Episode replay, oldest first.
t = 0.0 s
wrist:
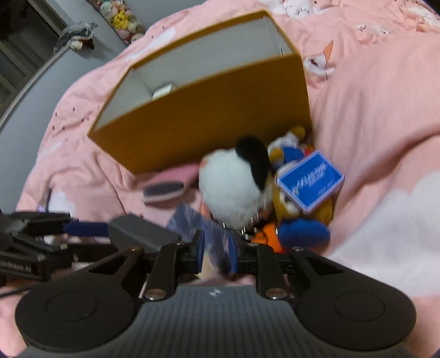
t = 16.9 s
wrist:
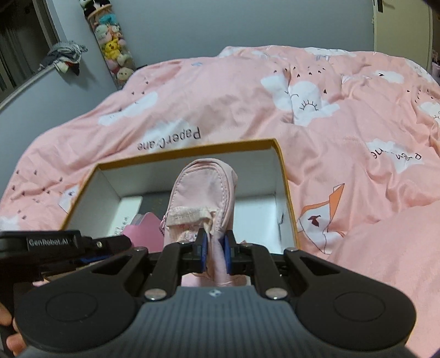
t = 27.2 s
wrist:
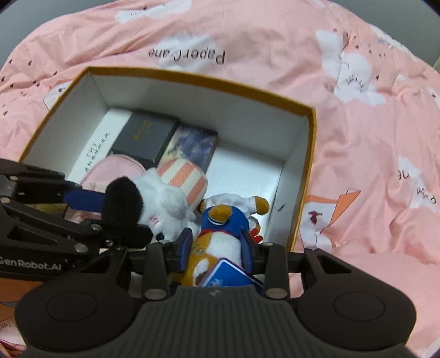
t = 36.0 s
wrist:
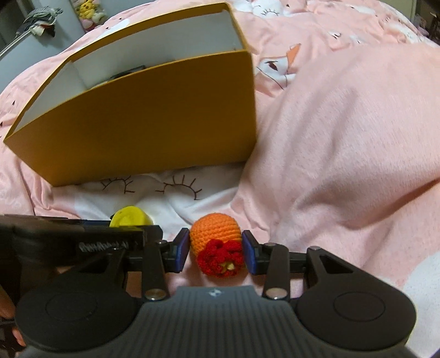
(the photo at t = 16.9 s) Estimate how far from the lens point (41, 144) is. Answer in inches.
Around 17.7 inches
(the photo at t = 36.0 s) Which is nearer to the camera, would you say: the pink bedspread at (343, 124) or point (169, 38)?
The pink bedspread at (343, 124)
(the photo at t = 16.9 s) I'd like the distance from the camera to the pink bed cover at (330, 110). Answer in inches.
Around 16.5 inches
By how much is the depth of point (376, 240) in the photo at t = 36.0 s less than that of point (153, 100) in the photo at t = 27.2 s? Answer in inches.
6.7 inches
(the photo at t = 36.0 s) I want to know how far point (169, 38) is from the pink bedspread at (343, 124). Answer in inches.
Around 11.6 inches
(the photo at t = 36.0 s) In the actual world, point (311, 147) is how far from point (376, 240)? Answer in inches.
Around 3.2 inches
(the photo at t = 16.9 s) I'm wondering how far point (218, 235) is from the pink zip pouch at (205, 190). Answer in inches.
Around 1.5 inches
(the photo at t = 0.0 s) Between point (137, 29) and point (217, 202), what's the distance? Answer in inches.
Around 88.9 inches
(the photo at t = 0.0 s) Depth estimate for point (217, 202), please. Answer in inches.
Around 7.5 inches
